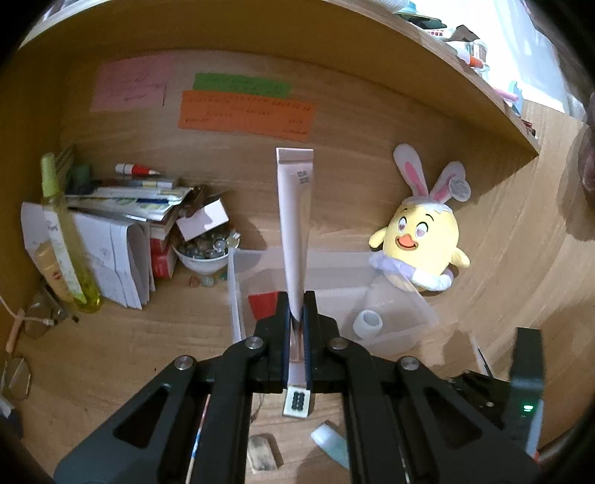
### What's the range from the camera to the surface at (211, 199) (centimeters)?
30.6

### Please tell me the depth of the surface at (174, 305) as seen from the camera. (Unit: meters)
0.282

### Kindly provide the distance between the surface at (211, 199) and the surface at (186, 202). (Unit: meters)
0.037

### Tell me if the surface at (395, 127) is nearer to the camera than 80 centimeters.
yes

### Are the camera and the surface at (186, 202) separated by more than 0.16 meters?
yes

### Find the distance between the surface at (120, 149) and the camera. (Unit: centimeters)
26.9

